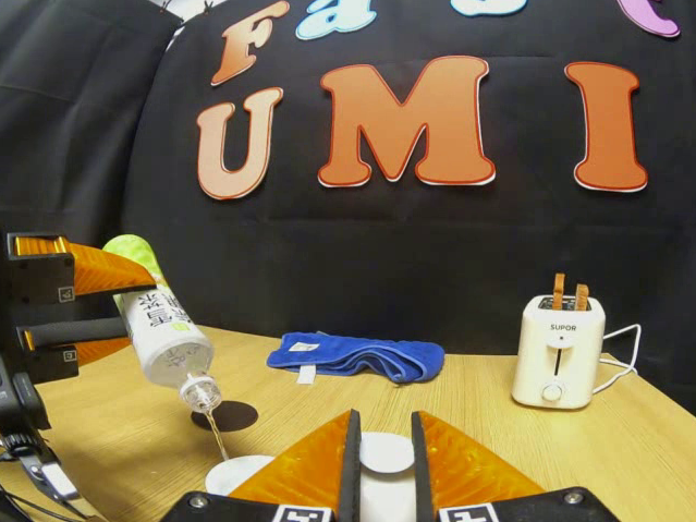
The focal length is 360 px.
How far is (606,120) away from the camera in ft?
1.451

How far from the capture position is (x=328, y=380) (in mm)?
561

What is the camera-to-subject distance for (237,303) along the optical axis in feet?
2.712

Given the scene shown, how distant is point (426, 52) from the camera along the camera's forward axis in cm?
59.0

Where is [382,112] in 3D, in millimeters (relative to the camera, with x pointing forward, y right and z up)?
(638, 64, 338)

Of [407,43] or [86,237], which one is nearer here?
[407,43]

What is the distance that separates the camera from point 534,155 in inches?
20.51

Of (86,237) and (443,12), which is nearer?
(443,12)

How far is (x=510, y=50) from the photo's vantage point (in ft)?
1.676

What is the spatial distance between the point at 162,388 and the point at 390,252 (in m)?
0.511

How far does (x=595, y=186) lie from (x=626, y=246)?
13.5 cm

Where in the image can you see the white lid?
(385, 454)

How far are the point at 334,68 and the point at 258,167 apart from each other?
316 millimetres

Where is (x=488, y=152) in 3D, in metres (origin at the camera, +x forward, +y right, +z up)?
(0.558, 0.248, 0.223)

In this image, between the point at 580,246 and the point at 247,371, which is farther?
the point at 247,371

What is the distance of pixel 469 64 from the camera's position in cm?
55.0

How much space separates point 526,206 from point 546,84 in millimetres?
277

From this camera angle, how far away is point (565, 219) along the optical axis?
1.686 feet
